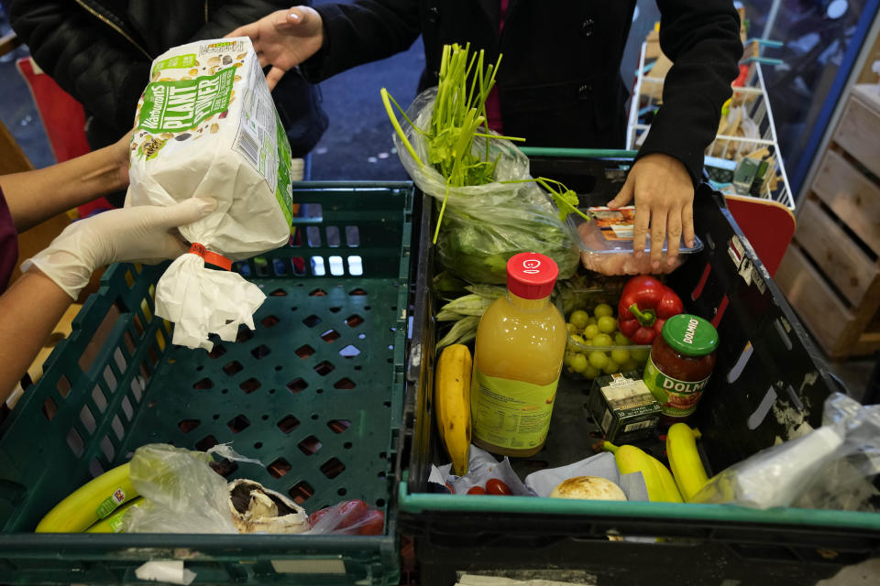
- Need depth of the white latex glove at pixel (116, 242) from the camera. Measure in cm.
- The distance between the lens and the white latex glove at pixel (116, 242) is 73.3 centimeters.
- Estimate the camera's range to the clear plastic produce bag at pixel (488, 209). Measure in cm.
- In this image, the depth of the clear plastic produce bag at pixel (488, 209) is roughly 86.4 centimeters.
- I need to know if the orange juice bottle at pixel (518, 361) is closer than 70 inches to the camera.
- Yep
